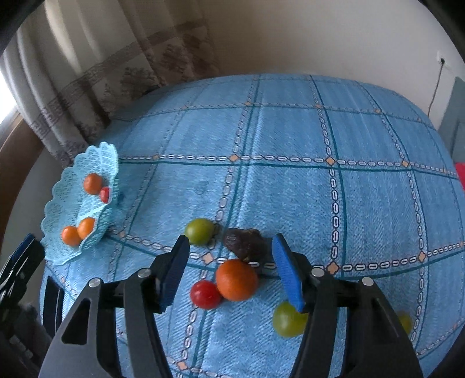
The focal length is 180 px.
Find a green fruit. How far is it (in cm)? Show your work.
Pixel: (199, 231)
Opposite edges: (193, 245), (204, 218)
Apparent size = √((204 - 193)² + (245 - 218)²) = 29 px
Actual size ≈ 2.9 cm
Distance from the camera = focal length · actual size / apparent size = 180 · 2.9 / 29 = 18.0 cm
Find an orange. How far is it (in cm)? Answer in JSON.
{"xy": [237, 279], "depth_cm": 12.8}
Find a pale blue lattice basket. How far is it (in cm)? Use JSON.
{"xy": [96, 157], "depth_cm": 25.7}
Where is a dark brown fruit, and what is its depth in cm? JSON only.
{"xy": [247, 244], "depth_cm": 14.1}
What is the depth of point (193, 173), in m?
0.23
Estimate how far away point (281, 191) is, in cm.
19.6
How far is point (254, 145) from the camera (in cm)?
23.7
